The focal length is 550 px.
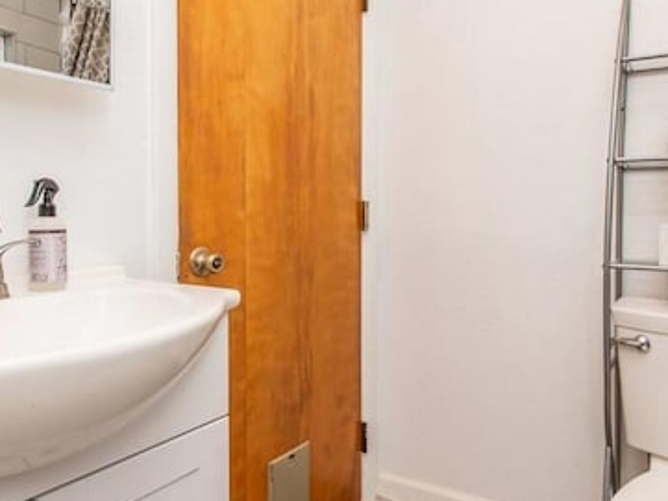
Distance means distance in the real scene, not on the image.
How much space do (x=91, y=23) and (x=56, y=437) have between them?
0.80m

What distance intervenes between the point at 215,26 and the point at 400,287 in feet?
3.39

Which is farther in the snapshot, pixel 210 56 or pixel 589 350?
pixel 589 350

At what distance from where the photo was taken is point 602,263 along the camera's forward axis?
1514 millimetres

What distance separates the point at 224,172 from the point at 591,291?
1.07 m

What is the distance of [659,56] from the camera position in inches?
52.2

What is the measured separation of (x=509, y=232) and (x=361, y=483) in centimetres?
101

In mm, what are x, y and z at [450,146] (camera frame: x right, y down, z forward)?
(387, -343, 1773)

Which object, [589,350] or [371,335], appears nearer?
[589,350]

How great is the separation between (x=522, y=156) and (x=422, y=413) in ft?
3.03

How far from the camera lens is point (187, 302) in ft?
3.03

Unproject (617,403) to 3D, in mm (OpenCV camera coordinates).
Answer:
(757, 408, 1429)

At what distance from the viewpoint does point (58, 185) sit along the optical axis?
3.53 ft

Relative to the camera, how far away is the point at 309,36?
1.60m

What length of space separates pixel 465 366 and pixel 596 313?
456 mm

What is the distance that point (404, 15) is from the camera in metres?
1.84

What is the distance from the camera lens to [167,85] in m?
1.22

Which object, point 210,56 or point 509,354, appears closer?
point 210,56

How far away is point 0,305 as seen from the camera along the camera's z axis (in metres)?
0.91

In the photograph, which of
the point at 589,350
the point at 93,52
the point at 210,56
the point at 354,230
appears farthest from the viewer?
the point at 354,230

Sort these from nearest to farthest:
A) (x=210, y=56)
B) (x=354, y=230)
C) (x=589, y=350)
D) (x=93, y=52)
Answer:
(x=93, y=52)
(x=210, y=56)
(x=589, y=350)
(x=354, y=230)

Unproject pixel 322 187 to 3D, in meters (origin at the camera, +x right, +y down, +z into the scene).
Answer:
(-0.03, -0.20, 1.69)

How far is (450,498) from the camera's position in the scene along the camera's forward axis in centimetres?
183
